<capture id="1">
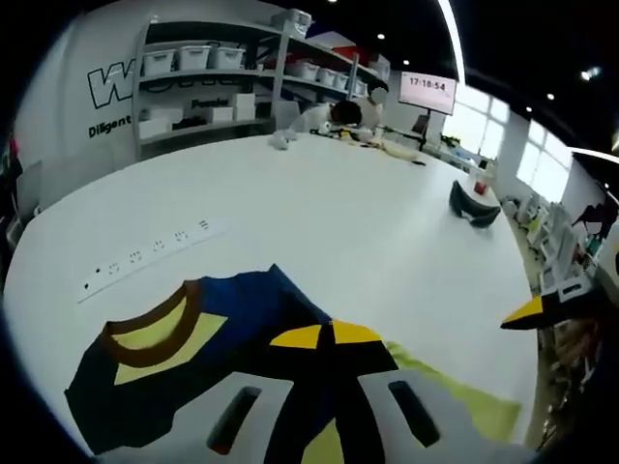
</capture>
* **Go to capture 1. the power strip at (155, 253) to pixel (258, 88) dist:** 284.2 cm
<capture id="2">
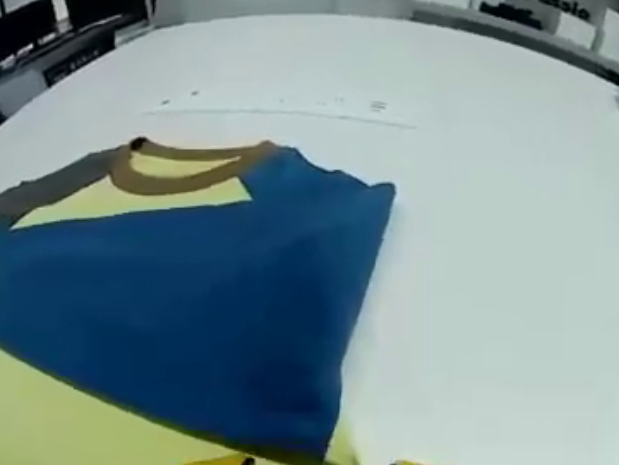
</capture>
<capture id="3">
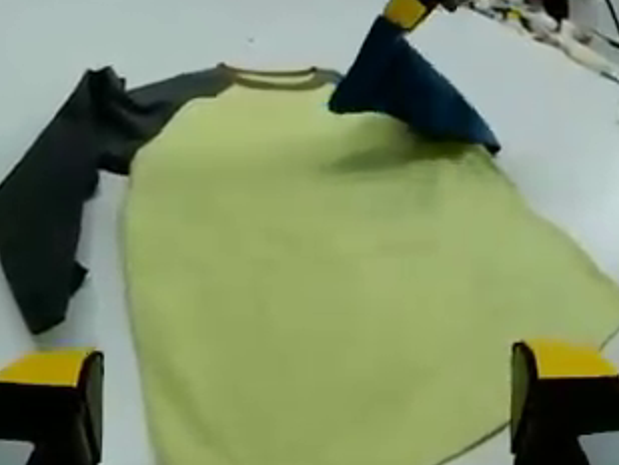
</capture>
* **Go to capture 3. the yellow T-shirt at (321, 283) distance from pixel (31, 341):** 17.1 cm
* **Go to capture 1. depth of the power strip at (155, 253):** 22.7 cm
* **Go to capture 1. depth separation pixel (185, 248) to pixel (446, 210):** 24.4 cm
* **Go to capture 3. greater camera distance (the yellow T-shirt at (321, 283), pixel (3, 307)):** The yellow T-shirt at (321, 283)
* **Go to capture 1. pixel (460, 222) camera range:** 45.0 cm
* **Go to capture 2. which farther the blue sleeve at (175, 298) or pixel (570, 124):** Pixel (570, 124)
